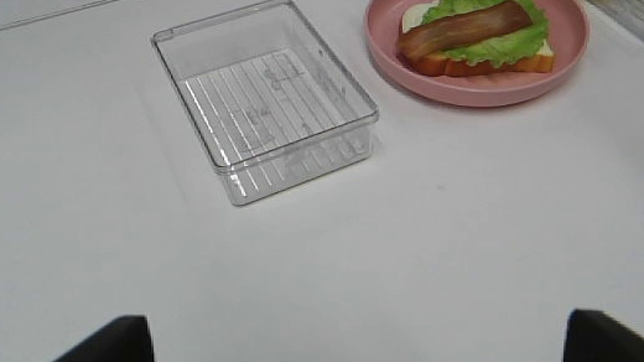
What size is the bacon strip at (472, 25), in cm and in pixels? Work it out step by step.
True size ≈ 11.9 cm
Edge pixels: (399, 47), (524, 11)
Size in the image = sqrt((524 - 399)^2 + (47 - 11)^2) = 130 px
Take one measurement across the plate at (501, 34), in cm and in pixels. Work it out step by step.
True size ≈ 20.4 cm
Edge pixels: (365, 34), (588, 34)
Size in the image = 588 - 365 = 223 px
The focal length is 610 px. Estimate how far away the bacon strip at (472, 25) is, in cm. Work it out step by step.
Depth = focal length * true size / size in the image = 610 * 11.9 / 130 = 55.8 cm
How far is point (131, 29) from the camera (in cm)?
63.3
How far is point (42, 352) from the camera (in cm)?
39.5
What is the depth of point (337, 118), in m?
0.534
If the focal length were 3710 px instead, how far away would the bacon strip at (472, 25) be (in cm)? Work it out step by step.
Depth = focal length * true size / size in the image = 3710 * 11.9 / 130 = 339.6 cm
